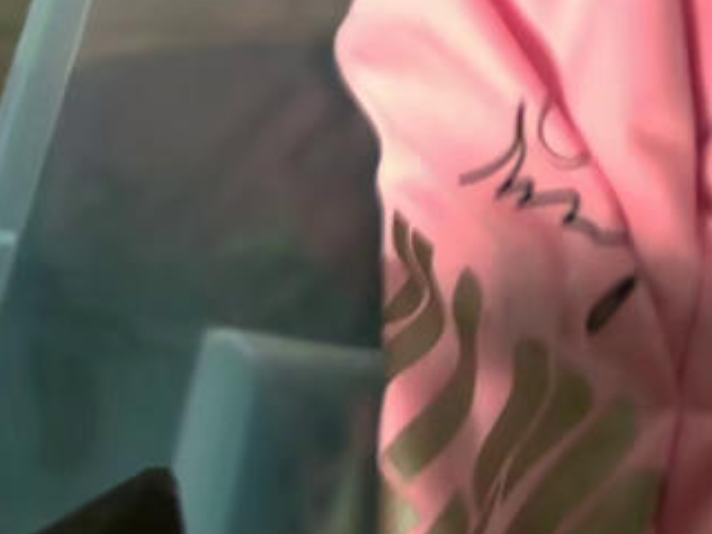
1. Give me the range from the camera to the spot at pixel (655, 339). Answer in meters. Digits only.
0.096
2. What's the z-distance of the spot at pixel (550, 390) from the camera? Answer in meters. Digits only.
0.097
3. Is the spot at pixel (361, 486) nearer than 0.059 meters to the camera or not? Write 1 for yes and 0 for no.
0
4. the depth at the spot at pixel (528, 188)? Answer in meters. Digits only.
0.105
